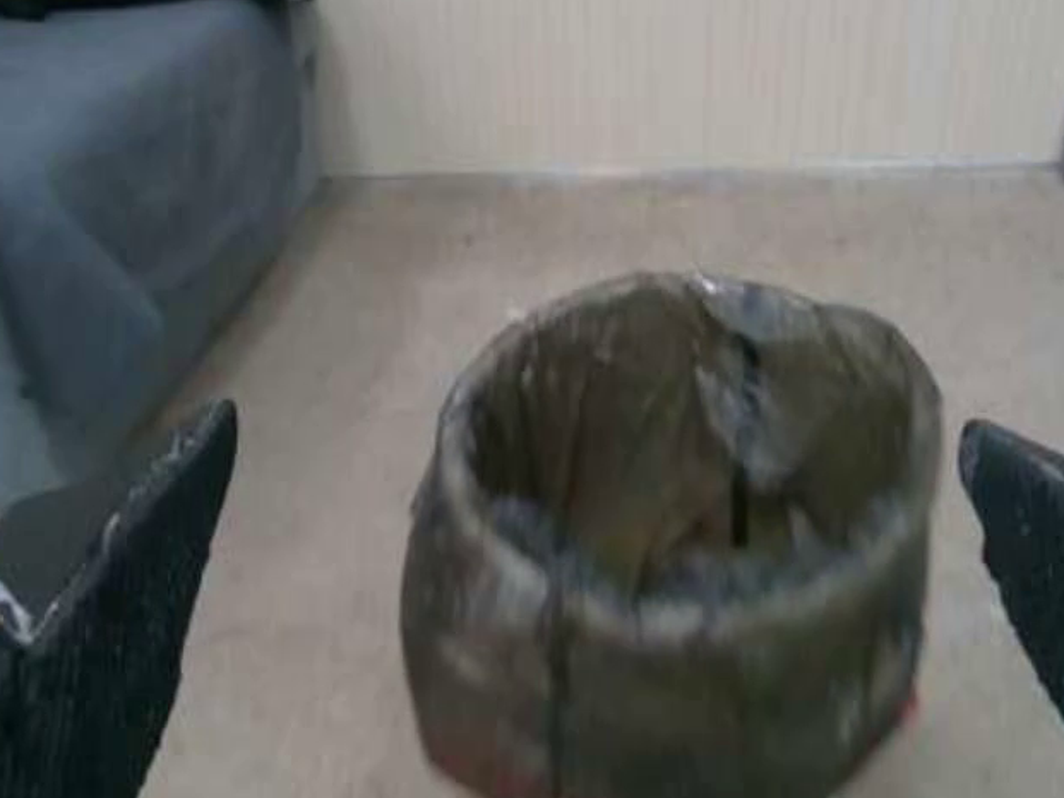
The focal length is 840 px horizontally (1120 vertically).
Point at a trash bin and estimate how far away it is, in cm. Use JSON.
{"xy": [677, 605], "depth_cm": 32.9}
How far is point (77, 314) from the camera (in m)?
0.77
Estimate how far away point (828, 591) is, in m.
0.33
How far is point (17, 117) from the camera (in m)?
0.80
